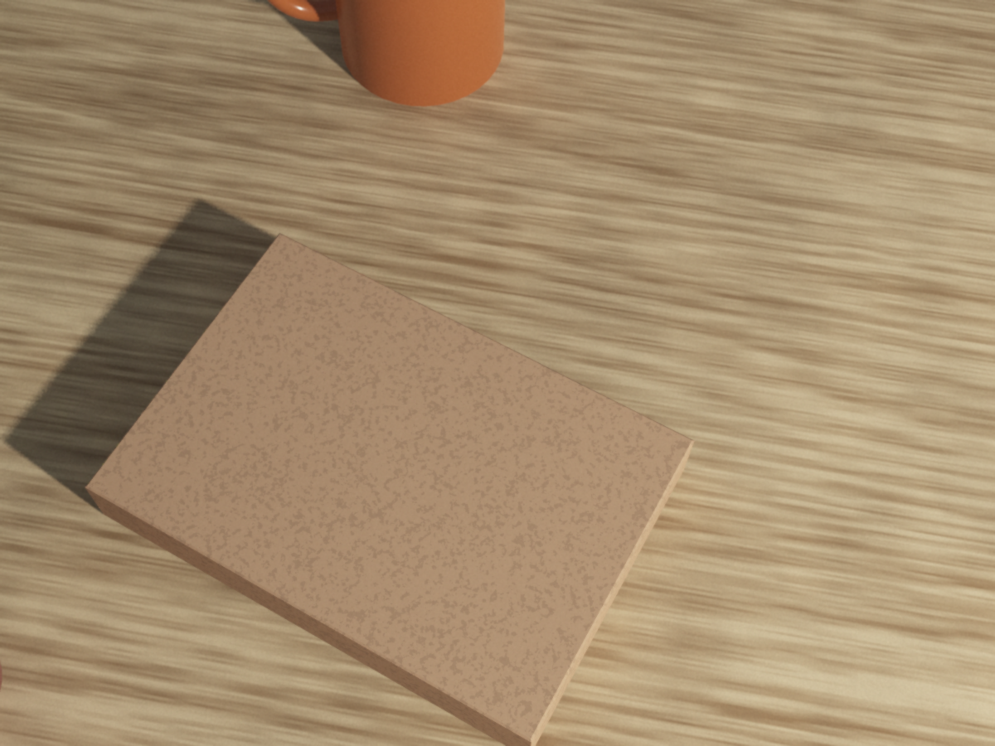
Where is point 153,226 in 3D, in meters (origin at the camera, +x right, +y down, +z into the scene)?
(-0.154, -0.066, 0.587)

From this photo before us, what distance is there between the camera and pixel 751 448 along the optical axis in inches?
21.33

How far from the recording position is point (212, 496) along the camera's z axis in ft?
1.625

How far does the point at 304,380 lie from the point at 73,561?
4.54 inches

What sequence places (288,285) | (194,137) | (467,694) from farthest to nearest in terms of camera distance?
(194,137) → (288,285) → (467,694)

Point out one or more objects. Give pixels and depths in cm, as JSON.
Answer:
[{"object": "box", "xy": [396, 486], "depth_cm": 49.8}]

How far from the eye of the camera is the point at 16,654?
1.632 feet

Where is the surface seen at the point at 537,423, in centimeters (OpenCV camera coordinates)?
(1.6, 2.0, 51.2)

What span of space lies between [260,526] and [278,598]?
0.028 metres

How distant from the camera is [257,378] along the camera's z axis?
20.42 inches

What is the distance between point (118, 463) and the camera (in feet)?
1.643

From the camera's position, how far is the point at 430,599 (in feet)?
1.569

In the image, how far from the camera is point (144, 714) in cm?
48.8

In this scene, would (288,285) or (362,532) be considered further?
(288,285)

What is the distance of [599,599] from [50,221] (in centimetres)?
30.2

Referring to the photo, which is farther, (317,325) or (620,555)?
(317,325)

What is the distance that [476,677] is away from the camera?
1.527 feet

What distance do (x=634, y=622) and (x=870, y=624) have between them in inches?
3.61
